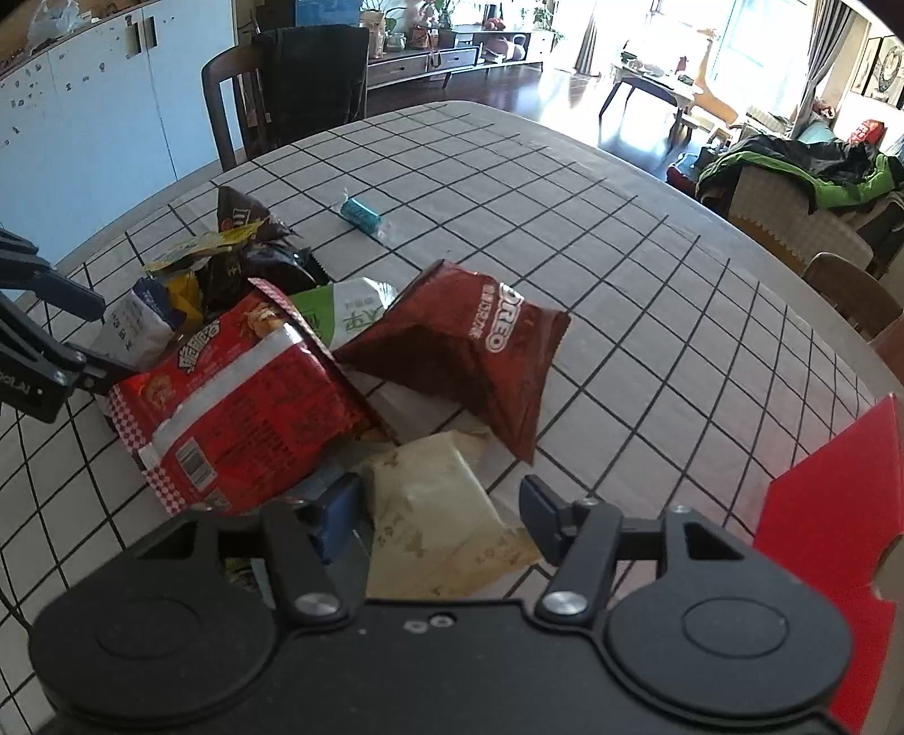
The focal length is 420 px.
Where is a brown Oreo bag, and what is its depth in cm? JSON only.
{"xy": [463, 338], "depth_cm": 16.9}
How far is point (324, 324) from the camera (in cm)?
21.0
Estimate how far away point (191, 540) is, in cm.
7.2
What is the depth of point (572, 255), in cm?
29.3
